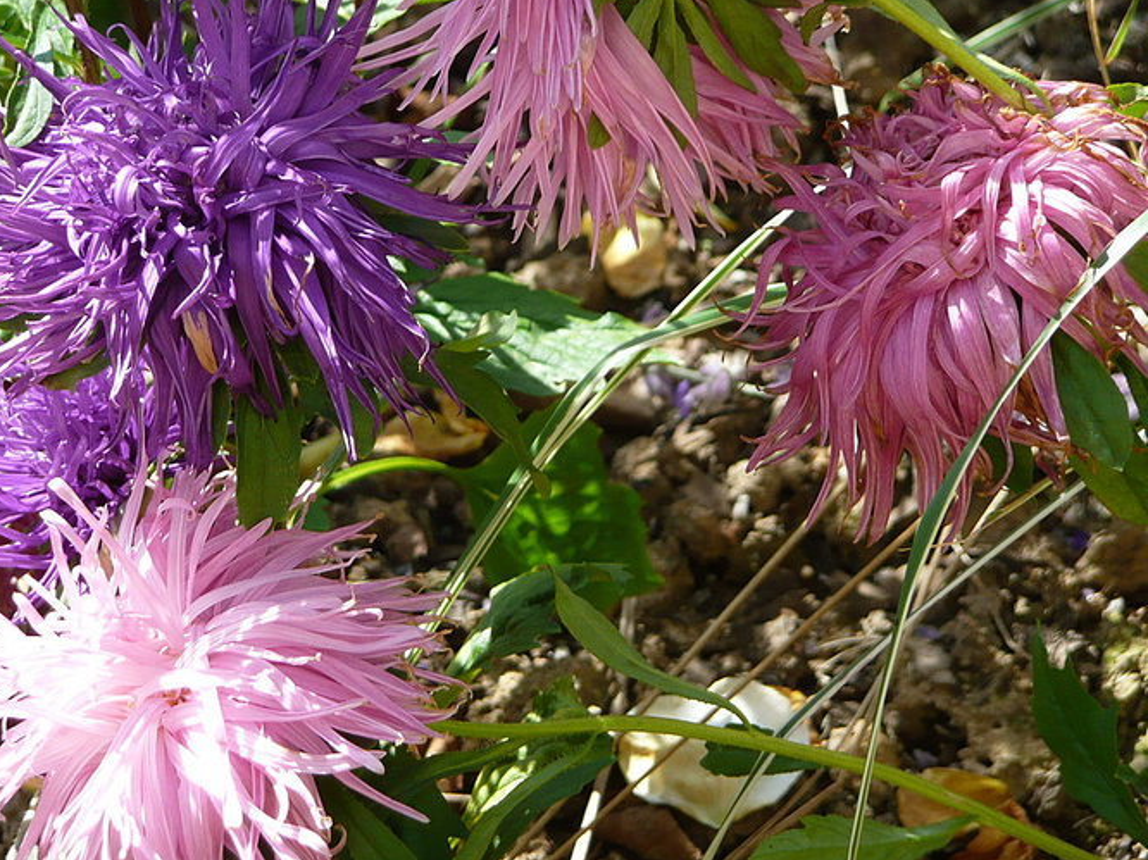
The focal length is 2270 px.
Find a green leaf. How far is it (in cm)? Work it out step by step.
Pixel: (535, 335)
Endpoints: (416, 300), (669, 359)
Size in the image = √((669 - 416)² + (359 - 300)²) = 260 px
True size ≈ 5.6 cm
Depth = focal length · true size / size in the image = 2270 · 5.6 / 260 = 48.9 cm
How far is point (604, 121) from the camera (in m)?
0.36
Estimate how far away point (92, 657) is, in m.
0.37
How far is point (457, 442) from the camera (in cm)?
54.2
